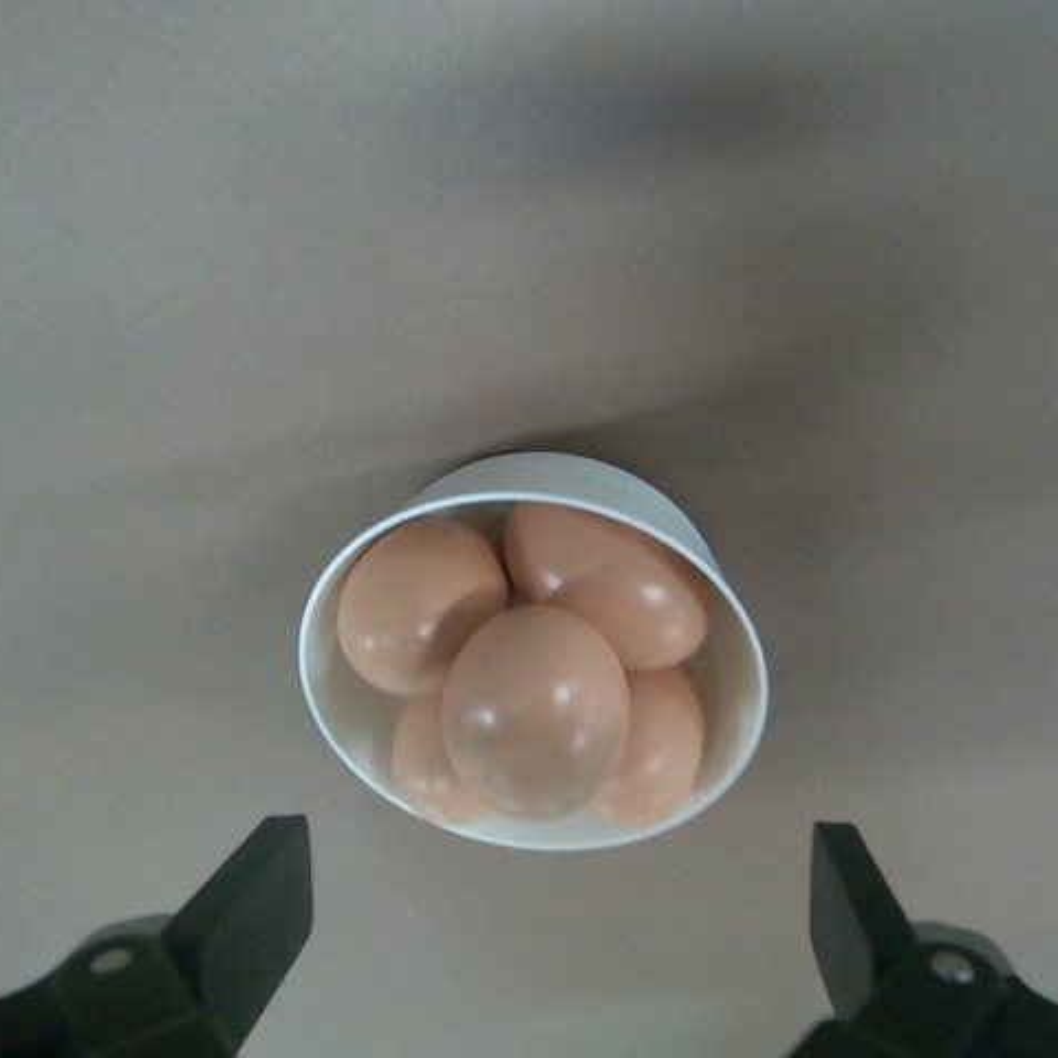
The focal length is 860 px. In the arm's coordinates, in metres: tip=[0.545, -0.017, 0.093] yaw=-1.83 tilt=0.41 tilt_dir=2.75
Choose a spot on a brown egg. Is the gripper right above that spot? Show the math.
Brown egg: pixel (534, 693)
Going straight down, the gripper lands at: (581, 741)
Offset right in the picture ≈ -0.010 m
Offset up in the picture ≈ 0.012 m
Picture right, in the arm's axes = (cos(yaw), sin(yaw)) = (cos(-1.83), sin(-1.83)) = (-0.256, -0.967)
Picture up, in the arm's axes = (-sin(yaw), cos(yaw)) = (0.967, -0.256)
Move = offset right * picture right + offset up * picture up = -0.010 * (-0.256, -0.967) + 0.012 * (0.967, -0.256) = (0.014, 0.007) m
New position = tip + move = (0.545, -0.017) + (0.014, 0.007) = (0.559, -0.010) m
Distance to move = sqrt(0.014^2 + 0.007^2) = 0.016 m
Lined up (within 0.02 m)? 0.016 < 0.02, so yes
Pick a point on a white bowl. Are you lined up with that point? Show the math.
White bowl: pixel (358, 715)
Going straight down, the gripper lands at: (581, 741)
Offset right in the picture ≈ -0.067 m
Offset up in the picture ≈ -0.028 m (as if seen from straight overhead; perspective puts the point's pixel above the landing spot)
Picture right, in the arm's axes = (cos(yaw), sin(yaw)) = (cos(-1.83), sin(-1.83)) = (-0.256, -0.967)
Picture up, in the arm's axes = (-sin(yaw), cos(yaw)) = (0.967, -0.256)
Move = offset right * picture right + offset up * picture up = -0.067 * (-0.256, -0.967) + (-0.028) * (0.967, -0.256) = (-0.010, 0.072) m
New position = tip + move = (0.545, -0.017) + (-0.010, 0.072) = (0.535, 0.055) m
Distance to move = sqrt((-0.010)^2 + 0.072^2) = 0.073 m
Lined up (within 0.02 m)? 0.073 >= 0.02, so no
